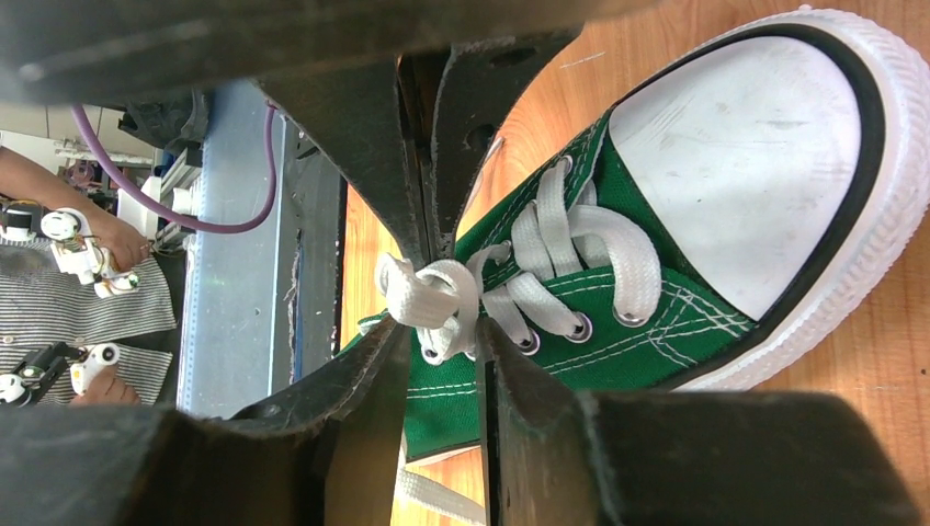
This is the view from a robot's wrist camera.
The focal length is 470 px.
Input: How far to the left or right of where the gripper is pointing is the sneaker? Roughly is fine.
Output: right: 0.06 m
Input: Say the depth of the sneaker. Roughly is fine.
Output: about 0.12 m
